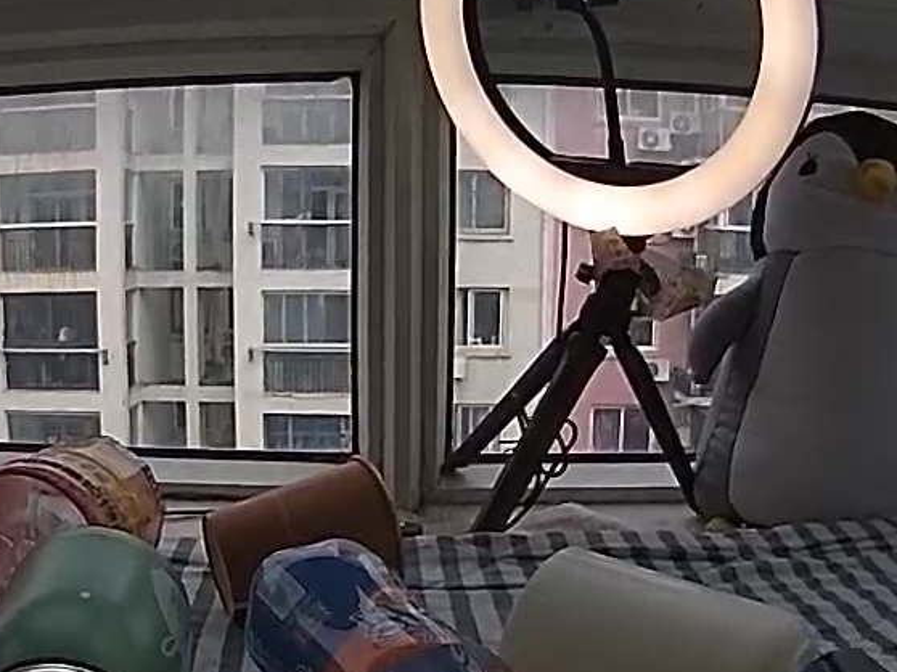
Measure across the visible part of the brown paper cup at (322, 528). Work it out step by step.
Actual span ≈ 9.2 cm
Edge pixels: (210, 559), (395, 509)
Span in the image = √((395 − 210)² + (559 − 509)²) = 192 px
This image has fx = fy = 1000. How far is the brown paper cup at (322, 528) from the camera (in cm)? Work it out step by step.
Distance from the camera = focal length × actual span ÷ span in the image = 1000 × 9.2 ÷ 192 = 47.9 cm
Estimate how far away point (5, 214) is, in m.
0.739
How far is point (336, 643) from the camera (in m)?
0.321
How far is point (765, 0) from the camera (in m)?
0.465
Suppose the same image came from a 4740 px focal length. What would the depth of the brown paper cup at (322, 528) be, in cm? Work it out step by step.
Distance from the camera = focal length × actual span ÷ span in the image = 4740 × 9.2 ÷ 192 = 227.1 cm
